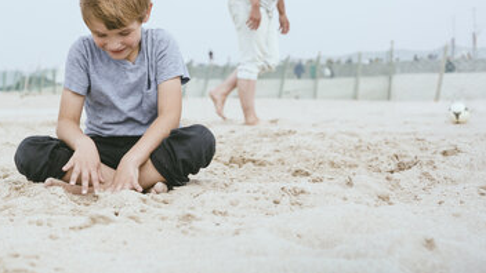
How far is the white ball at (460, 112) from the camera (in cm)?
425.8
